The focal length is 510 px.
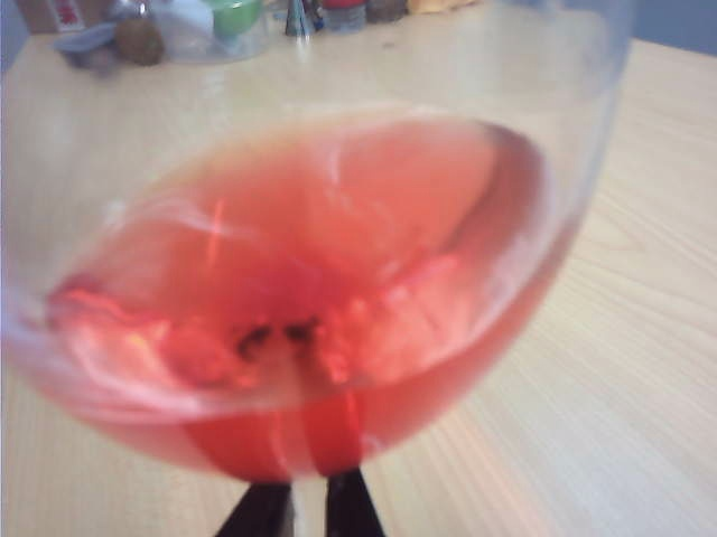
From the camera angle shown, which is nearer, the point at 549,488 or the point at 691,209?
the point at 549,488

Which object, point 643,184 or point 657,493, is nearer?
point 657,493

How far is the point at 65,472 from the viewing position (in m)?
0.199

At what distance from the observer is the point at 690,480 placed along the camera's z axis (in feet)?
0.572

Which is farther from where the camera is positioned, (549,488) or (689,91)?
(689,91)

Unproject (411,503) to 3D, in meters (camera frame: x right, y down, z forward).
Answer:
(0.016, 0.082, 0.177)

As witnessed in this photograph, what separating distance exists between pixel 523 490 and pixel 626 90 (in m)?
0.447

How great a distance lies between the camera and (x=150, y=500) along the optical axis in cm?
18.6

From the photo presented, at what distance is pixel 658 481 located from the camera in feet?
0.574

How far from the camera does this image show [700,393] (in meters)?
0.203

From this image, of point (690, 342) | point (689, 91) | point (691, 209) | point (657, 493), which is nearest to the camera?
point (657, 493)

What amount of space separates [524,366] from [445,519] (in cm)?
7.9

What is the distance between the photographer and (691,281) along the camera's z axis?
25.9 centimetres

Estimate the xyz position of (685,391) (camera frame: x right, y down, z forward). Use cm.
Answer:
(12.8, 5.0, 20.5)

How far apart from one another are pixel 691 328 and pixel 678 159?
7.46 inches

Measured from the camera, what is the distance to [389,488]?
0.599 ft

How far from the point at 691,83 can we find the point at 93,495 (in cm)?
58.0

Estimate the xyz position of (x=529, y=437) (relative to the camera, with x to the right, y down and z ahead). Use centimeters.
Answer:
(6.2, 6.5, 19.4)

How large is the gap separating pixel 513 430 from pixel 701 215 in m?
0.205

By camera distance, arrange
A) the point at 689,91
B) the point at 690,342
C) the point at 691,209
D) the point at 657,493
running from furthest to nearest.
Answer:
the point at 689,91 > the point at 691,209 > the point at 690,342 > the point at 657,493

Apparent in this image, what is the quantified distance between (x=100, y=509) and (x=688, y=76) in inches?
23.60

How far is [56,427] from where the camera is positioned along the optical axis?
21.8cm

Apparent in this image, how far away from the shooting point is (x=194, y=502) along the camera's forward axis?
0.604ft
